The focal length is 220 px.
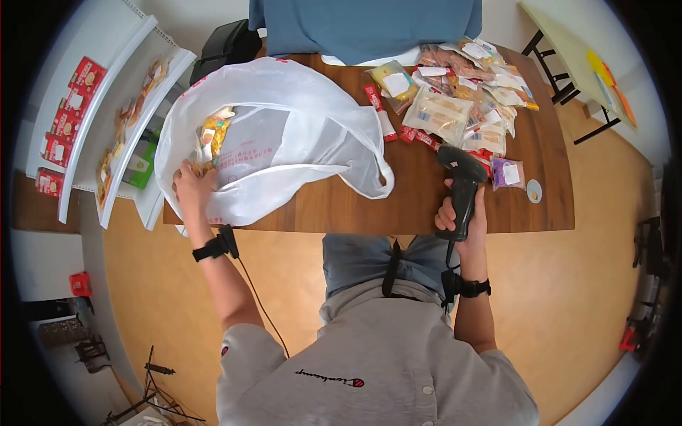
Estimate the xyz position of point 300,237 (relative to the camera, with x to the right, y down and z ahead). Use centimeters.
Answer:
(-22.0, 13.4, 107.7)

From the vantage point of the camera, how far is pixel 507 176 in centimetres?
35.7

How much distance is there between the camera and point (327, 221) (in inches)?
16.98

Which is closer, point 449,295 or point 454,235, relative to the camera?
point 454,235

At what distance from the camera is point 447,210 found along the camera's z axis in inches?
14.04

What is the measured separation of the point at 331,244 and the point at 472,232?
0.36m

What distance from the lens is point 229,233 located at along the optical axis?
1.326 feet

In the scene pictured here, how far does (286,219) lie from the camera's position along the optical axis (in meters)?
0.44

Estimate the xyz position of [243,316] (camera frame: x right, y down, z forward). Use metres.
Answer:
(-0.191, 0.199, 0.345)

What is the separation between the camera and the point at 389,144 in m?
0.43

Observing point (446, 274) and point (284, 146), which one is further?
point (284, 146)

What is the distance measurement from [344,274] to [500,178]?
43.1cm

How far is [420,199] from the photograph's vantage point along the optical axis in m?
0.42

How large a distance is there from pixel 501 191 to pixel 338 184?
14.39 inches

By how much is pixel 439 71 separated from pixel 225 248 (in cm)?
56.7

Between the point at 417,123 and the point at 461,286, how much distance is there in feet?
1.10

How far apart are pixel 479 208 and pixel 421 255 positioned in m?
0.30

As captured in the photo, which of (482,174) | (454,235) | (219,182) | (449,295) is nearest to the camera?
(482,174)

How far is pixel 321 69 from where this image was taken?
0.46 metres

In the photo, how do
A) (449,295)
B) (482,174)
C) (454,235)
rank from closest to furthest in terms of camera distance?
(482,174) → (454,235) → (449,295)

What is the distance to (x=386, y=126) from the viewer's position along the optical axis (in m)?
0.42

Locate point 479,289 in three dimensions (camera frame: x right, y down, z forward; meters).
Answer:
(0.264, 0.154, 0.347)

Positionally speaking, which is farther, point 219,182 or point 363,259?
point 363,259
